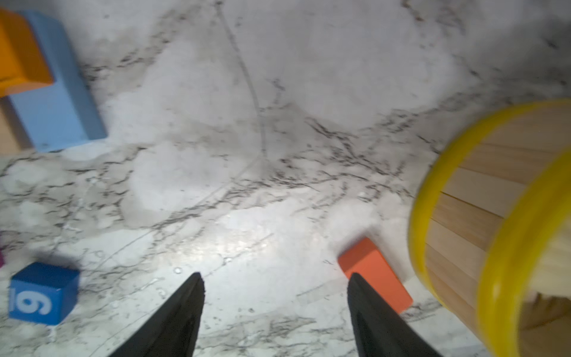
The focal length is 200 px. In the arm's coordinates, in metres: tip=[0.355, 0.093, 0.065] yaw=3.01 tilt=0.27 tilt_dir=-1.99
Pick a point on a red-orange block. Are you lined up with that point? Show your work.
Red-orange block: pixel (363, 261)
Going straight down, the gripper lands at: (269, 229)
Error right in the image ≈ 0.066 m
Error up in the image ≈ -0.018 m
Image right, in the arm's axes = (cos(yaw), sin(yaw)) = (cos(3.01), sin(3.01)) = (-0.991, 0.131)
Image up, in the arm's axes = (-sin(yaw), cos(yaw)) = (-0.131, -0.991)
Move = error right × image right + error up × image up = 0.066 × (-0.991, 0.131) + (-0.018) × (-0.131, -0.991) = (-0.063, 0.026) m
Goal = tip + move = (0.355, 0.093) + (-0.063, 0.026) = (0.292, 0.119) m
Length of the move = √((-0.063)² + 0.026²) = 0.068 m
Lined up (within 0.02 m)? 0.068 ≥ 0.02, so no
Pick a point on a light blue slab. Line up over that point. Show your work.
Light blue slab: pixel (56, 109)
Going straight down, the gripper lands at: (269, 229)
Error right in the image ≈ -0.111 m
Error up in the image ≈ 0.078 m
Image right, in the arm's axes = (cos(yaw), sin(yaw)) = (cos(3.01), sin(3.01)) = (-0.991, 0.131)
Image up, in the arm's axes = (-sin(yaw), cos(yaw)) = (-0.131, -0.991)
Move = error right × image right + error up × image up = -0.111 × (-0.991, 0.131) + 0.078 × (-0.131, -0.991) = (0.100, -0.092) m
Goal = tip + move = (0.355, 0.093) + (0.100, -0.092) = (0.455, 0.001) m
Length of the move = √(0.100² + (-0.092)²) = 0.136 m
Already lined up (within 0.02 m)? 0.136 ≥ 0.02, so no
